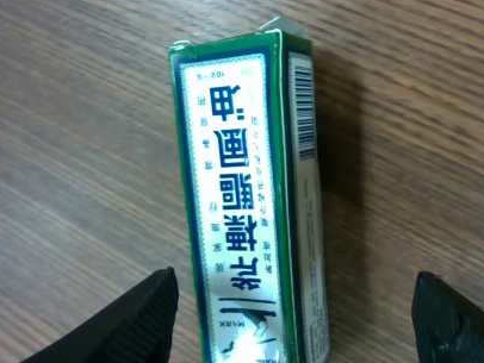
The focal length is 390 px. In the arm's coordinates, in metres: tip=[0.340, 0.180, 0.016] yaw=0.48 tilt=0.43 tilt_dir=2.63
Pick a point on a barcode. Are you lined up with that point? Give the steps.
Barcode: at (304, 79)
Spot straight below the gripper: (293, 289)
Offset right in the image: about 0.000 m
Offset up in the image: about 0.052 m
Image right, in the arm's axes = (cos(yaw), sin(yaw)) = (cos(0.48), sin(0.48)) = (0.887, 0.462)
Image up, in the arm's axes = (-sin(yaw), cos(yaw)) = (-0.462, 0.887)
Move = offset right * image right + offset up * image up = 0.000 * (0.887, 0.462) + 0.052 * (-0.462, 0.887) = (-0.024, 0.046) m
Goal = tip + move = (0.340, 0.180) + (-0.024, 0.046) = (0.316, 0.226) m
Distance to move = sqrt((-0.024)^2 + 0.046^2) = 0.052 m
Lined up (within 0.02 m)? 0.052 >= 0.02, so no
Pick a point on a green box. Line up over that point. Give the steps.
Green box: at (241, 76)
Spot straight below the gripper: (293, 289)
Offset right in the image: about -0.012 m
Offset up in the image: about 0.051 m
Image right, in the arm's axes = (cos(yaw), sin(yaw)) = (cos(0.48), sin(0.48)) = (0.887, 0.462)
Image up, in the arm's axes = (-sin(yaw), cos(yaw)) = (-0.462, 0.887)
Move = offset right * image right + offset up * image up = -0.012 * (0.887, 0.462) + 0.051 * (-0.462, 0.887) = (-0.034, 0.040) m
Goal = tip + move = (0.340, 0.180) + (-0.034, 0.040) = (0.306, 0.220) m
Distance to move = sqrt((-0.034)^2 + 0.040^2) = 0.052 m
Lined up before the move (within 0.02 m)? 0.052 >= 0.02, so no
